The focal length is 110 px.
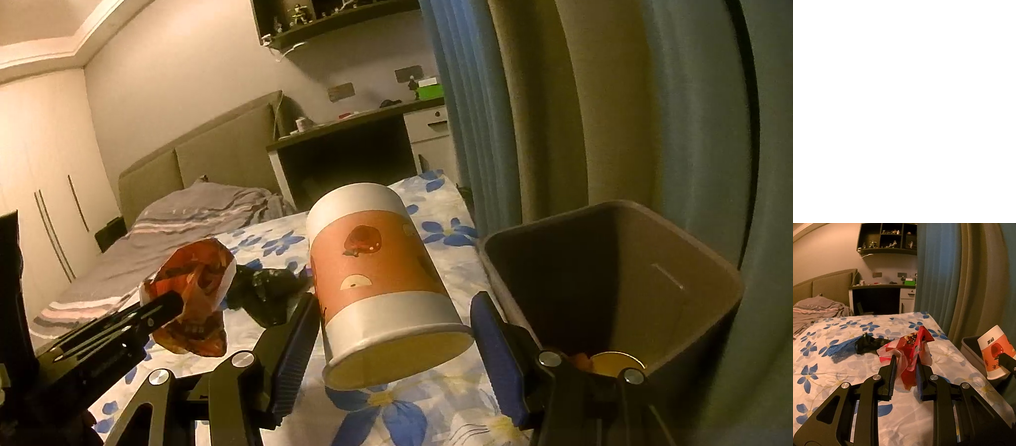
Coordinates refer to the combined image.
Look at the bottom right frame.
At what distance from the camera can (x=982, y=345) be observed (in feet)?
0.477

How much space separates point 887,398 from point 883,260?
2.060 m

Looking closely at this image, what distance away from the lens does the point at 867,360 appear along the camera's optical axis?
0.301 m

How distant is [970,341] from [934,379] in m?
0.399

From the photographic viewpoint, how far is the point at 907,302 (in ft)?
4.692

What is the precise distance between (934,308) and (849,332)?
2.245ft

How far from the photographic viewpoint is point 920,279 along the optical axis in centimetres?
114.5

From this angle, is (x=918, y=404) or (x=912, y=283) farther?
(x=912, y=283)

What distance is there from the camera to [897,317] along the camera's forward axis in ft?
2.077

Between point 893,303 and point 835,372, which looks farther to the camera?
point 893,303

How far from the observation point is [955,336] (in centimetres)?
56.1

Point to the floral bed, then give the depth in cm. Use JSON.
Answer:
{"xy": [821, 374], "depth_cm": 21.5}

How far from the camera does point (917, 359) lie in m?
0.113

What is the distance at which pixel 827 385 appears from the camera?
0.624 ft

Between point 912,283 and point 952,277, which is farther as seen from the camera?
point 912,283

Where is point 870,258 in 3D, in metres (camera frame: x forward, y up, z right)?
(1.462, 1.379, -0.624)

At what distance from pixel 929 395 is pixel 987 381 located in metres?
0.286

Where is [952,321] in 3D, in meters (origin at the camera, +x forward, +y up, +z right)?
(0.626, 0.082, 0.307)
